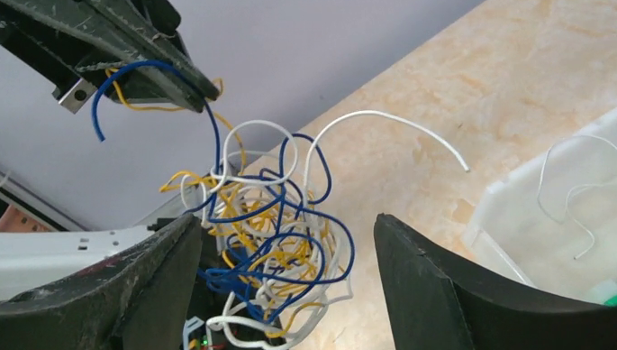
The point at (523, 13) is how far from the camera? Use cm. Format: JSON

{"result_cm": 58.1}

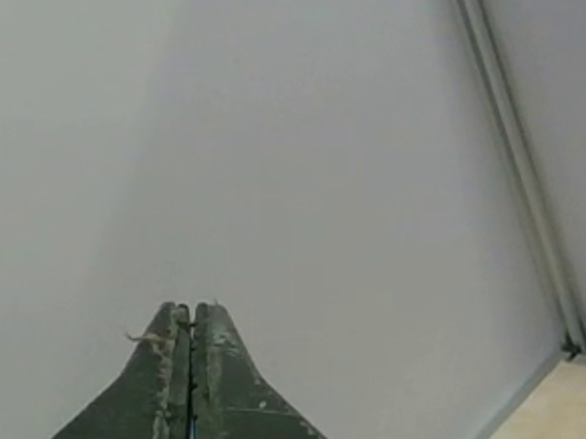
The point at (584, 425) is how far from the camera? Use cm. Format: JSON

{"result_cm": 99.2}

